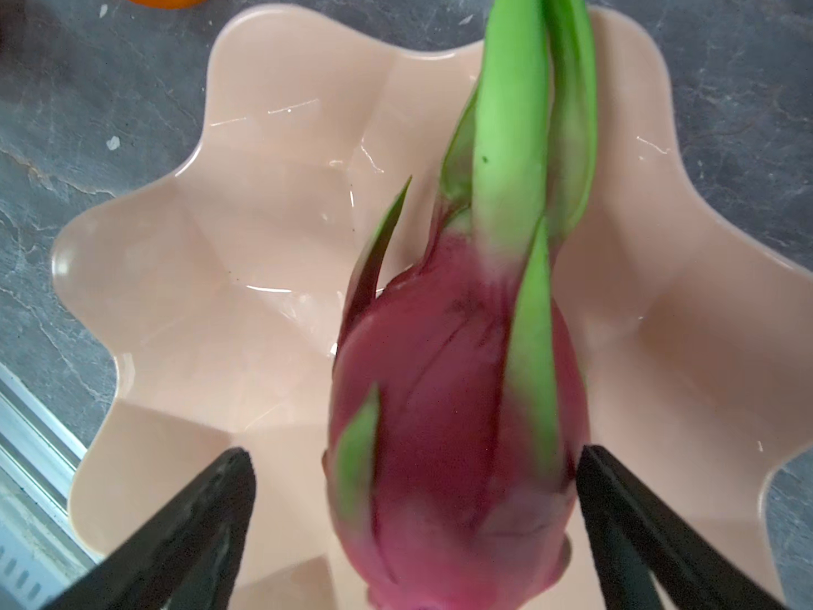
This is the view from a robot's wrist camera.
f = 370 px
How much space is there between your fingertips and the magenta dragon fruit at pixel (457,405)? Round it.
2 cm
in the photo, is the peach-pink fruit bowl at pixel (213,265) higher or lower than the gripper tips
higher
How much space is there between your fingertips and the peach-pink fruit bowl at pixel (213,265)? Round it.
11 cm
